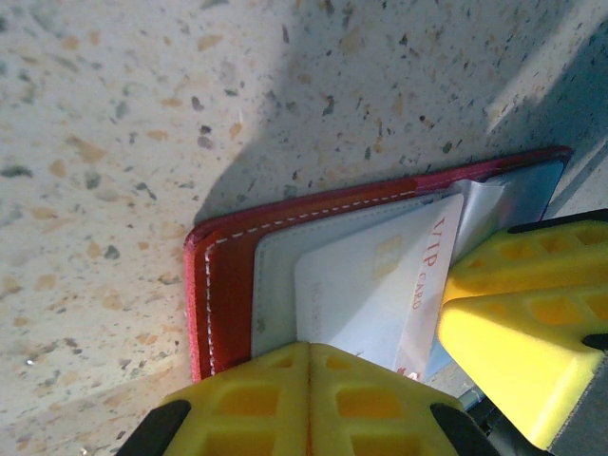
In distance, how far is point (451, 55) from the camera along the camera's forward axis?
0.267 feet

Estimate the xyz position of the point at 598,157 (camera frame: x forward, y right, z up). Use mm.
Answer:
(192, 155, 37)

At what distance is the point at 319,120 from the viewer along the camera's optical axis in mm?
68

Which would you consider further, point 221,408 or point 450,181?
point 450,181

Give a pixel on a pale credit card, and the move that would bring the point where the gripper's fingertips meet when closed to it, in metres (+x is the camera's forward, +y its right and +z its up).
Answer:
(366,286), offset (0.002, 0.015, 0.019)

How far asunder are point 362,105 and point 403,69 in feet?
0.039

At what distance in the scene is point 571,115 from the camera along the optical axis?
14.0 cm

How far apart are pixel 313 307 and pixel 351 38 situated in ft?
0.186

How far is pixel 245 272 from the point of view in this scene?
0.070 m

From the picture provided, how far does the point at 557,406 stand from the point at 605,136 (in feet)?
0.500

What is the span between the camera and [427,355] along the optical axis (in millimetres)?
144

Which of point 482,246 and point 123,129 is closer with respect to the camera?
point 123,129

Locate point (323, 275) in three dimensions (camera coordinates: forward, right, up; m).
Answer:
(0.084, 0.004, -0.011)

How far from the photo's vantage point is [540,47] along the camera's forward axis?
0.102 meters

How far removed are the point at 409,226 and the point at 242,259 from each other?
0.156ft

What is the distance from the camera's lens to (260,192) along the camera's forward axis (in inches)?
2.69

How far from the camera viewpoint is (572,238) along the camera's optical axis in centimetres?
12.1

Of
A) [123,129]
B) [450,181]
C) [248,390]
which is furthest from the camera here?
[450,181]
